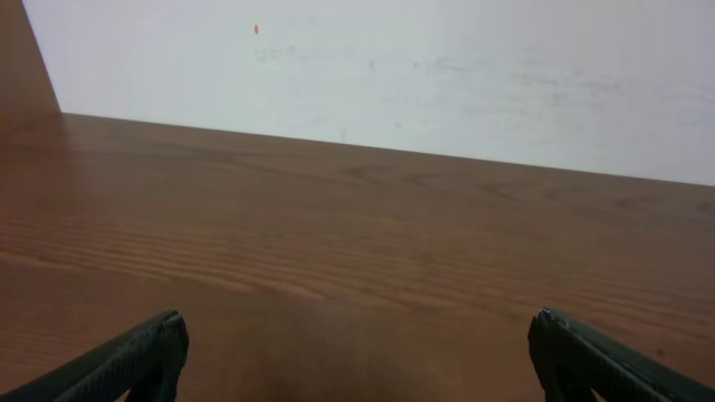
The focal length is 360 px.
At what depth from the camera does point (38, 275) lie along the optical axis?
12.32 inches

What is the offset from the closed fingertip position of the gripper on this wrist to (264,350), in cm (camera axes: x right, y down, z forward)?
(-7.1, 7.8, 17.6)

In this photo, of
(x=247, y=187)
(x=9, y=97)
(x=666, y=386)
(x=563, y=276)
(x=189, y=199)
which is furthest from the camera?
(x=9, y=97)

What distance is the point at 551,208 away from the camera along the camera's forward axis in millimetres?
492

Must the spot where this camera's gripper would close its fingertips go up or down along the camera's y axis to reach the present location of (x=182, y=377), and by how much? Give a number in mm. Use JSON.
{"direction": "down", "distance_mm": 88}

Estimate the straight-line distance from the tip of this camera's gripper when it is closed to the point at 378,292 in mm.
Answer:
244

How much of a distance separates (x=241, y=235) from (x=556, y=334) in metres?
0.347

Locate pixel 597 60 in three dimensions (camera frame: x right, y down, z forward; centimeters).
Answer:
(33.9, -20.2, 51.4)

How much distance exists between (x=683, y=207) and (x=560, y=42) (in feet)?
0.999

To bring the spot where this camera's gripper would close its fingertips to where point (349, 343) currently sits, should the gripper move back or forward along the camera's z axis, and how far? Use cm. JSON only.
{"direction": "forward", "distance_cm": 18.8}

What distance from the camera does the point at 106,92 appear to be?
59.6 cm

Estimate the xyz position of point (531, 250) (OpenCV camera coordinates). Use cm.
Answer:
(19.4, 5.5, 40.9)

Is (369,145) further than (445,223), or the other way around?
(369,145)

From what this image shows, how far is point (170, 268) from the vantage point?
33.5 centimetres

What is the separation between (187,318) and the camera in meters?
0.289

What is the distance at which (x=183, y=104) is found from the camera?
59.6 cm

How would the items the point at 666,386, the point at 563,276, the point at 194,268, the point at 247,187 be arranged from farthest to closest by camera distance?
1. the point at 247,187
2. the point at 563,276
3. the point at 194,268
4. the point at 666,386

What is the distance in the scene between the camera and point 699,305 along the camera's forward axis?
0.359 m

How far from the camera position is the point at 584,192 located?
0.543m

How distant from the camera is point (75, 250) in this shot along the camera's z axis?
34.2cm

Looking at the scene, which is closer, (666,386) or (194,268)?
(666,386)

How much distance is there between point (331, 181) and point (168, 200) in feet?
0.666

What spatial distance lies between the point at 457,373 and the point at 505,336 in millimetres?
62

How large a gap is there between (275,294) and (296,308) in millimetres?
25

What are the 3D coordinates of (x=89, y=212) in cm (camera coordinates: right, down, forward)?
(-29.7, 1.2, 39.5)

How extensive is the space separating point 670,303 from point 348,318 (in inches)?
12.72

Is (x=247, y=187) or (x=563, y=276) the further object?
(x=247, y=187)
